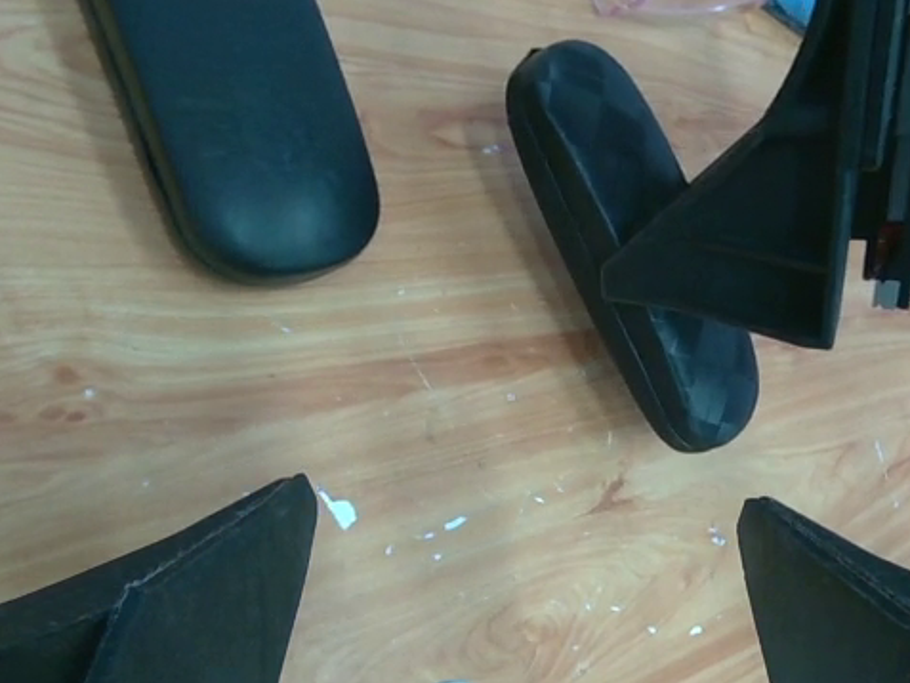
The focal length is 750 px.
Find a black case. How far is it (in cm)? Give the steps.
Position in the image: (216, 46)
Opposite edges: (135, 134), (337, 57)
Size in pixels = √((337 − 135)² + (134 − 57)²) = 216 px
Real size ≈ 6.3 cm
Depth = focal length × real size / size in pixels = 750 × 6.3 / 216 = 21.9 cm
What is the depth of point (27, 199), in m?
0.201
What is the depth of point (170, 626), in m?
0.092
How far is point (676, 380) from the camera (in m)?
0.267
